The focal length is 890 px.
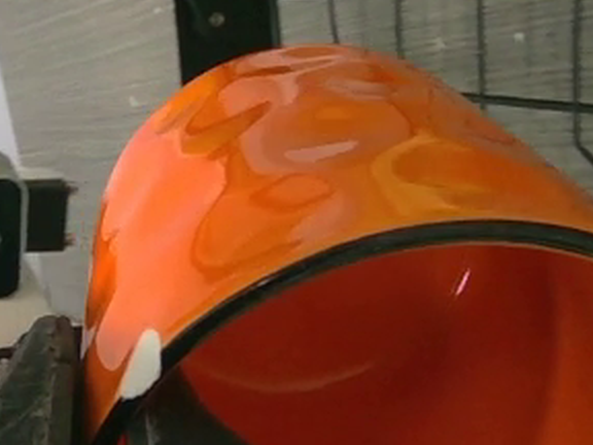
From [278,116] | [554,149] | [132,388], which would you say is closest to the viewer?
[132,388]

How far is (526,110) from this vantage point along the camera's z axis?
11.88 inches

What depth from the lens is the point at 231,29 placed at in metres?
0.360

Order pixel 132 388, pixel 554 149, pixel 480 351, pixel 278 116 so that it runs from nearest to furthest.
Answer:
pixel 132 388, pixel 278 116, pixel 480 351, pixel 554 149

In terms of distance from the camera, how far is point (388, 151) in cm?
11.8

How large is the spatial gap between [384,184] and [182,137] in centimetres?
4.3

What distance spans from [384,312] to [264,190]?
3.01 inches

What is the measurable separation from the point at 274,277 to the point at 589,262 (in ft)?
0.199

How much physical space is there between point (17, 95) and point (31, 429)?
2.118ft

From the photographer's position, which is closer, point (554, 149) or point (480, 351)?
point (480, 351)

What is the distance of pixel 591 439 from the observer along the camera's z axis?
14.7cm

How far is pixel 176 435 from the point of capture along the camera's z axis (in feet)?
0.315

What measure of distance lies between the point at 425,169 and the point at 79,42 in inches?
20.01

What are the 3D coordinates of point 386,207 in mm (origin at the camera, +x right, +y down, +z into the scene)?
(10, -2, 107)

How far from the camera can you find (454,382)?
175 mm

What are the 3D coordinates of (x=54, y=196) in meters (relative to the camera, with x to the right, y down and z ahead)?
(-0.074, -0.008, 0.264)

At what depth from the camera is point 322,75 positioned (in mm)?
142

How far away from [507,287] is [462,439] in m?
0.029

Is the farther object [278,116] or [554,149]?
[554,149]

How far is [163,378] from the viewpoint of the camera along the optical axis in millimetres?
103

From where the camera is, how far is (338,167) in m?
0.116

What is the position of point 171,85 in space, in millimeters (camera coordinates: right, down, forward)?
(-72, -78, 505)
